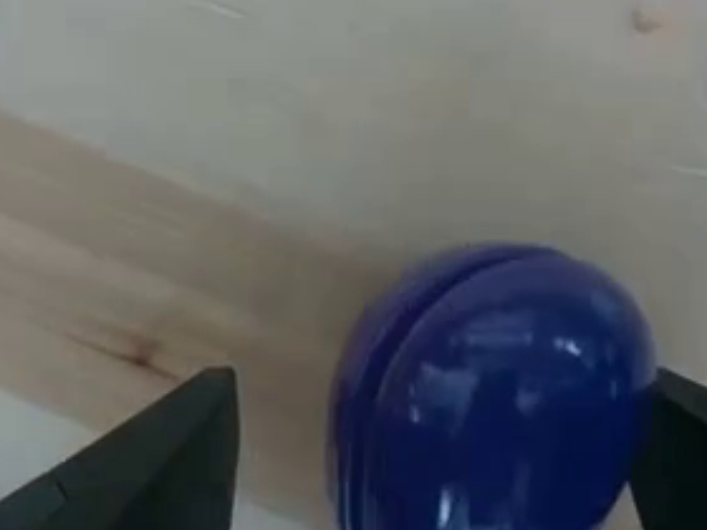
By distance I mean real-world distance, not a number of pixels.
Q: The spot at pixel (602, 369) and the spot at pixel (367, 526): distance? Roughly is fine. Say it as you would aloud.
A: Three centimetres
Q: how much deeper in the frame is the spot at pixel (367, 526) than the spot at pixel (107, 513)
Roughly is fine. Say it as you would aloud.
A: Three centimetres
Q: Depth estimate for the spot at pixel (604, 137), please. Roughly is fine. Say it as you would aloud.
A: Eleven centimetres
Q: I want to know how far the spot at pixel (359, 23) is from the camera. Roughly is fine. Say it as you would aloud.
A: Eleven centimetres
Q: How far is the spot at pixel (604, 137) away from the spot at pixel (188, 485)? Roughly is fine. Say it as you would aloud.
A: Seven centimetres
